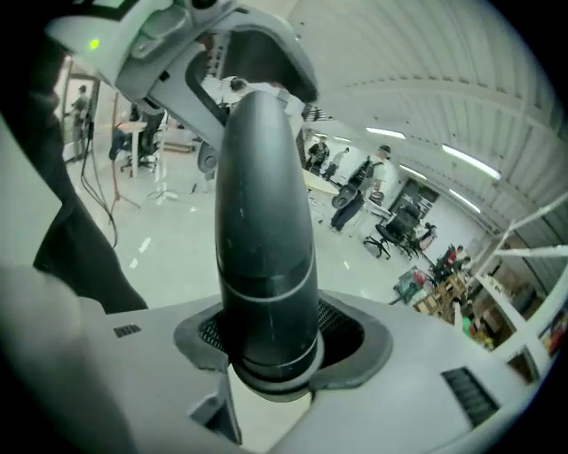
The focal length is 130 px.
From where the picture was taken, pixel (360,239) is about 2.63 m away.
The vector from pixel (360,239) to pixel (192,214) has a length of 3.02 m.
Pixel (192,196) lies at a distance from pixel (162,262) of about 1.12 m.
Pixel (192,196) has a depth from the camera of 1.65 m.
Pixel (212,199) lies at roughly 1.78 m from the camera.
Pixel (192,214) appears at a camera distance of 1.38 m.
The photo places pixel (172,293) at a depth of 0.70 m.
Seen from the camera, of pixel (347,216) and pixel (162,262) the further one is pixel (347,216).
